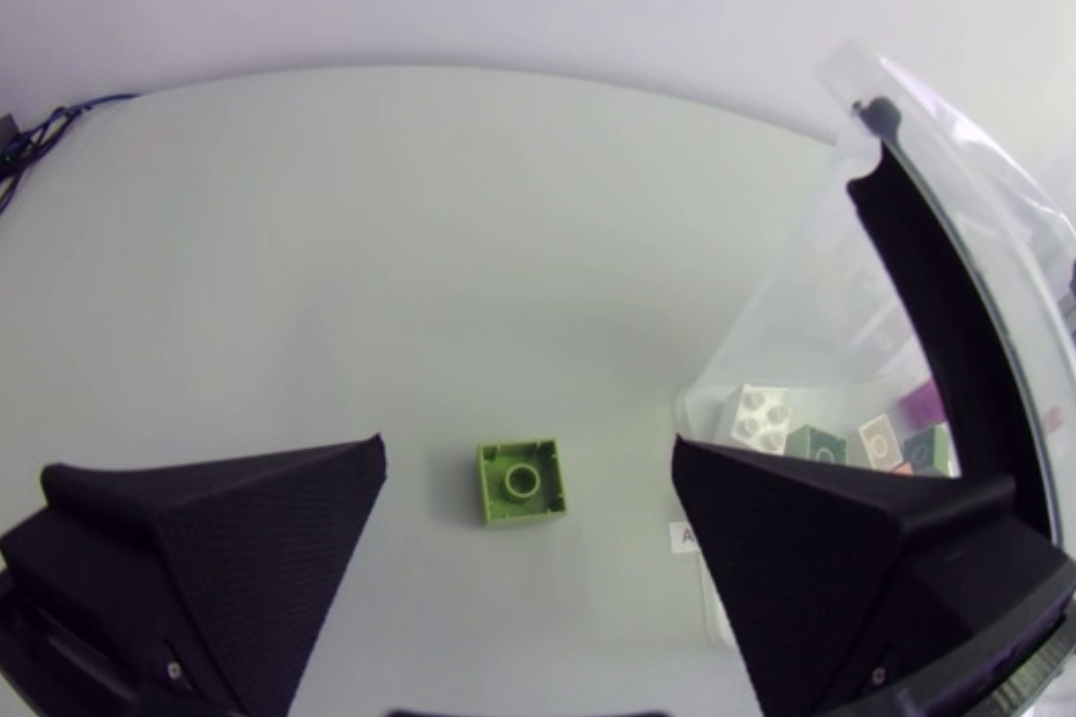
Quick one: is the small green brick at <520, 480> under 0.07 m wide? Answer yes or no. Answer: Yes.
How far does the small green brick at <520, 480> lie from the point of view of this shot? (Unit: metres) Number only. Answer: 0.17
